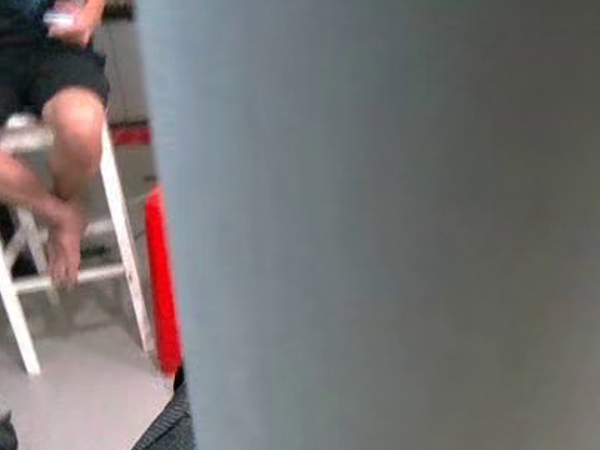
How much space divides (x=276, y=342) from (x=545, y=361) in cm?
2.1

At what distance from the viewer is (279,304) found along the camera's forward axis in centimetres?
4.7

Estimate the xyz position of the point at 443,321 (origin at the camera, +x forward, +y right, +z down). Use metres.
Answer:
(0.043, 0.010, 0.007)

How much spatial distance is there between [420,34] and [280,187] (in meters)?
0.014

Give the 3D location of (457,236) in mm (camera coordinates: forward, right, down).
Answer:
(41, 11, 1)

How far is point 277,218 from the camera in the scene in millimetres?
44

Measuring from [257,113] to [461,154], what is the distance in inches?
0.55

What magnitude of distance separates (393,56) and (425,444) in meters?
0.030

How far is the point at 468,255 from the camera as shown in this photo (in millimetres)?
41

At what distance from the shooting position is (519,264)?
0.136 feet

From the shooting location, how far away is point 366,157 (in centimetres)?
4.0

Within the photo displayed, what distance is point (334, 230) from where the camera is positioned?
4.2 cm

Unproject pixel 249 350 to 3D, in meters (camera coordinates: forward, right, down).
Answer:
(0.050, -0.004, 0.010)

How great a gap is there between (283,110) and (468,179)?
0.013 m

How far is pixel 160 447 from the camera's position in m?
0.074

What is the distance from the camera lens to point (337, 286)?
0.044 meters

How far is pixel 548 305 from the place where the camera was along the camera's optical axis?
0.043m
